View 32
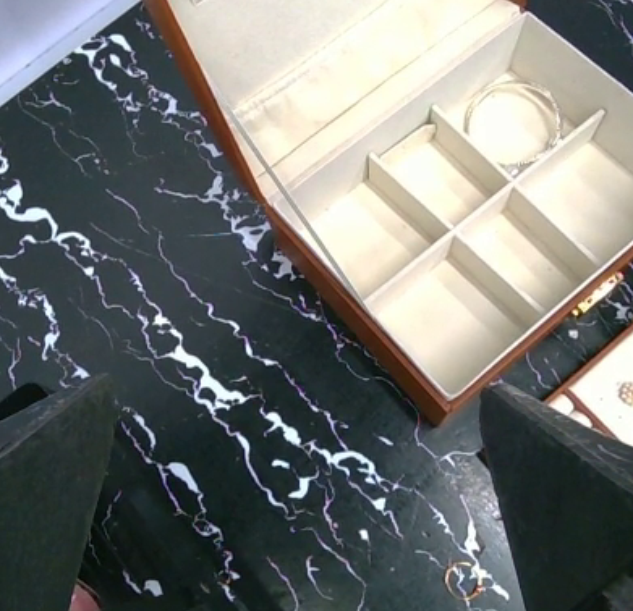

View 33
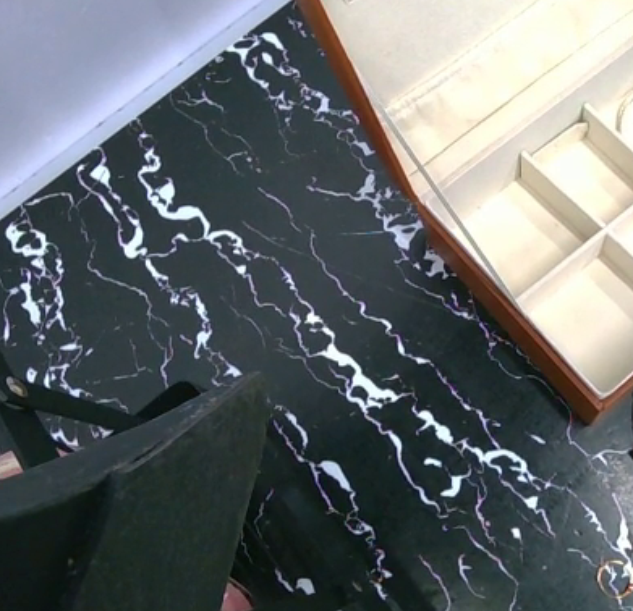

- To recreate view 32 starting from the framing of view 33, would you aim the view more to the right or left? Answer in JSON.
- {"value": "right"}
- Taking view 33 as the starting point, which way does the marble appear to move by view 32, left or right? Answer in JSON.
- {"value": "left"}
